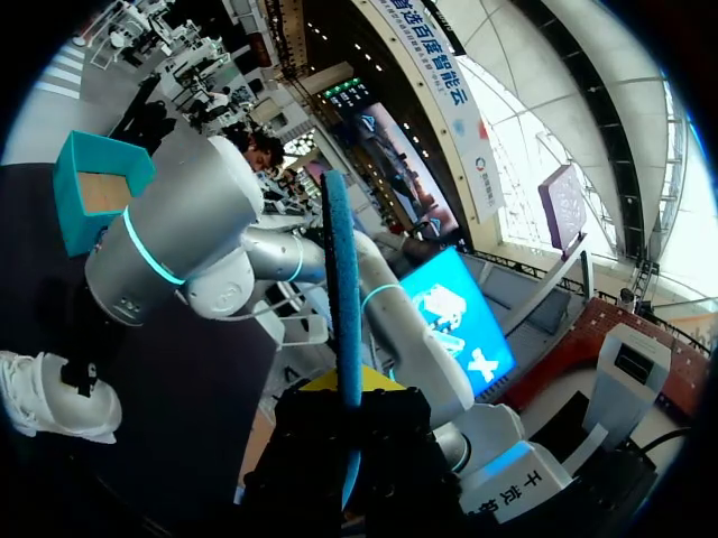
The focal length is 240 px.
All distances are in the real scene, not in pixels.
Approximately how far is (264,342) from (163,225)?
2.908ft

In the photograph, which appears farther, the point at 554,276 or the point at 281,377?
the point at 281,377

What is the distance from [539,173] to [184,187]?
7453mm

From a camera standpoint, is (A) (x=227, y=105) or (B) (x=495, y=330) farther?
(A) (x=227, y=105)

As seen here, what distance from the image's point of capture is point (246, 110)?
518.6cm

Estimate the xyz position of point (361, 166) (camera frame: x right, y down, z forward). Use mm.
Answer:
(167, -3522, 7156)

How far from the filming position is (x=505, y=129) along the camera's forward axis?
4.998m

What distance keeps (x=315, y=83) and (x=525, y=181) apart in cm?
751.3

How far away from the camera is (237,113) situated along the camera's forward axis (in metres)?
4.856

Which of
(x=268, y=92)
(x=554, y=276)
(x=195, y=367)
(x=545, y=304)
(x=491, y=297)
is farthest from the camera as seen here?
(x=268, y=92)

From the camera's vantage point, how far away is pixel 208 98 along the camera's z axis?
3.148 meters

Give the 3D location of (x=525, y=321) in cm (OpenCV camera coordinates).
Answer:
(203.7, 56.0, 229.8)

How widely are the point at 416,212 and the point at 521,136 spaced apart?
4258mm

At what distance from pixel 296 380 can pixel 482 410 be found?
7.502 feet

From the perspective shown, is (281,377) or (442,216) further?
(442,216)

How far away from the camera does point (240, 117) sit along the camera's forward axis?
196.68 inches

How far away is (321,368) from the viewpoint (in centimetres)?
316.4

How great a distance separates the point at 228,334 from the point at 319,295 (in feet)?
5.101

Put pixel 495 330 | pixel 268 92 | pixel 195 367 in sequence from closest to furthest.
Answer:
pixel 195 367 → pixel 495 330 → pixel 268 92

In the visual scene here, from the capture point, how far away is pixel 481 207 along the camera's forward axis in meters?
6.760

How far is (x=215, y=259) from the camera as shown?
0.627 ft

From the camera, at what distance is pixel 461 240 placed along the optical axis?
726.6cm

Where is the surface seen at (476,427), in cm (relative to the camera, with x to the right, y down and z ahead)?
(26.6, 34.0, 39.7)
